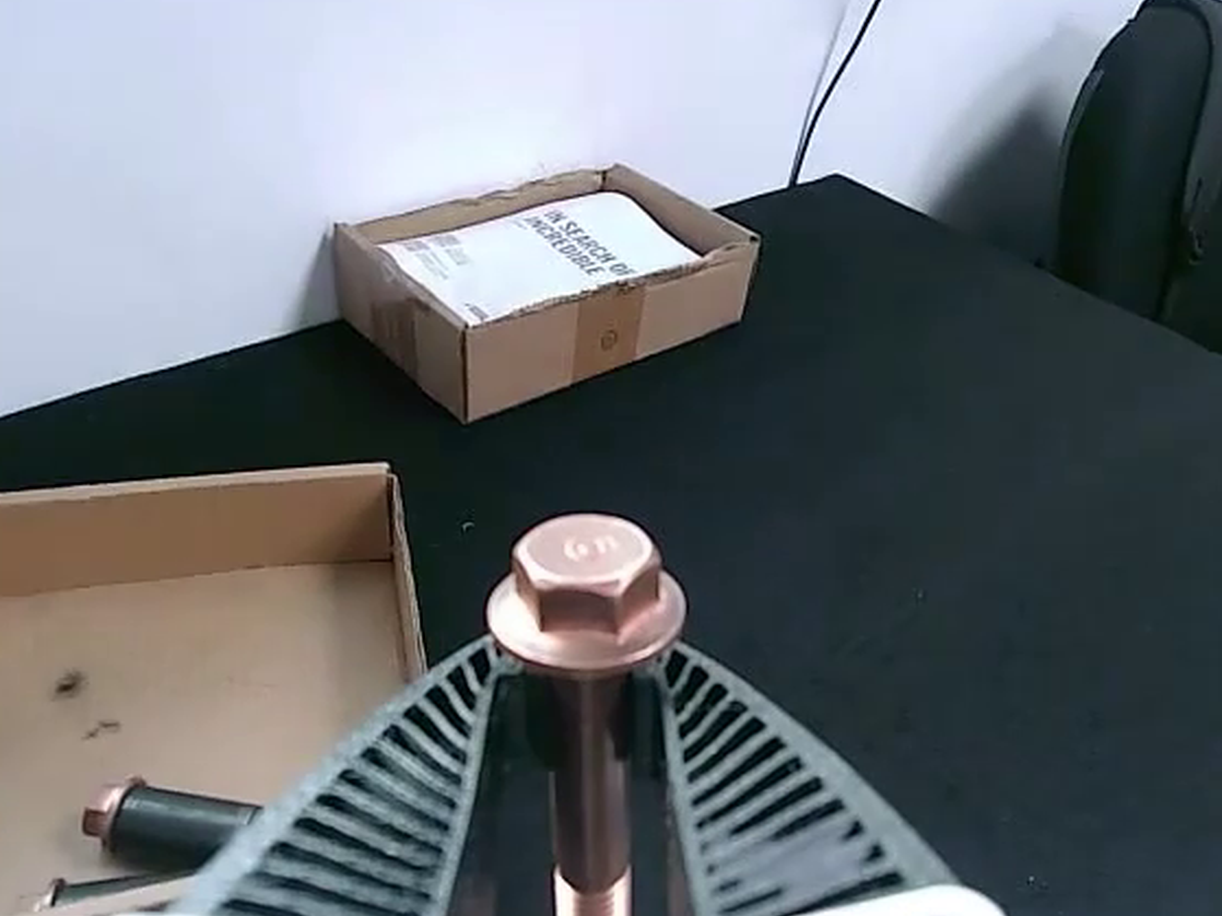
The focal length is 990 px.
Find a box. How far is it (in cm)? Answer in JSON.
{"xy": [556, 344], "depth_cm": 46.4}
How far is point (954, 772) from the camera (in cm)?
34.4
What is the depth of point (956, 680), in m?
0.377
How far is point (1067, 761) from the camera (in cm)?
35.6
